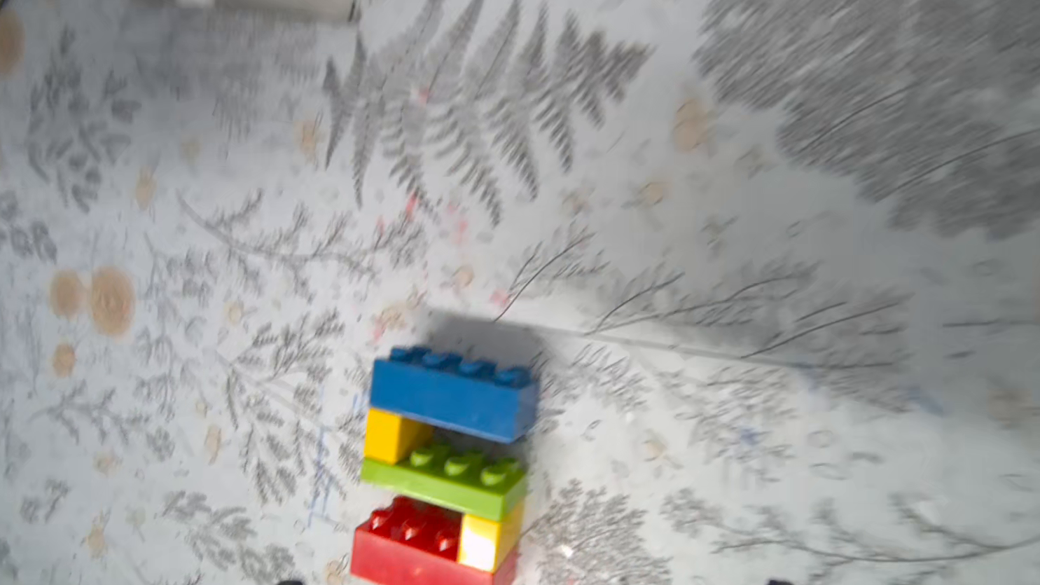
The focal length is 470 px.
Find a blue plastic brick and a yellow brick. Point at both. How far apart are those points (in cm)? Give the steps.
Blue plastic brick: pixel (452, 393), depth ≈ 18.2 cm
Yellow brick: pixel (396, 436), depth ≈ 19.0 cm
Difference across the image ≈ 3.0 cm
Depth difference = 19.0 − 18.2 = 0.8 cm
Straight-line distance = √(difference across the image² + depth difference²) = √(3.0² + 0.8²) = 3.1 cm
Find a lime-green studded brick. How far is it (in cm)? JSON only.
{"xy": [452, 480], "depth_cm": 18.4}
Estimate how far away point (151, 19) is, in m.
0.266
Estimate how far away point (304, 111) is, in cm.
23.7
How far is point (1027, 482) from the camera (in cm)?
15.7
